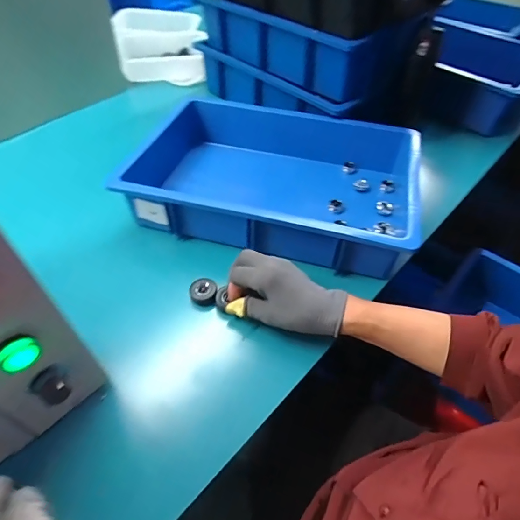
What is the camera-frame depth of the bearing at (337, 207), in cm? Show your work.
Edges: (327, 206), (344, 206)
Real size parallel to the image plane: about 2.9 cm
Size in the image = 344 - 327 = 17 px
Focal length: about 370 px
Depth = focal length * real size / size in the image = 370 * 2.9 / 17 = 63.1 cm
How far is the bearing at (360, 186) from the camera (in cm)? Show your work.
Edges: (352, 185), (370, 185)
Real size parallel to the image plane: about 3.1 cm
Size in the image = 370 - 352 = 18 px
Depth = focal length * real size / size in the image = 370 * 3.1 / 18 = 63.7 cm
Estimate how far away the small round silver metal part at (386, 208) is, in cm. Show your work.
Edges: (375, 208), (394, 208)
Real size parallel to the image plane: about 3.2 cm
Size in the image = 394 - 375 = 19 px
Depth = focal length * real size / size in the image = 370 * 3.2 / 19 = 62.3 cm
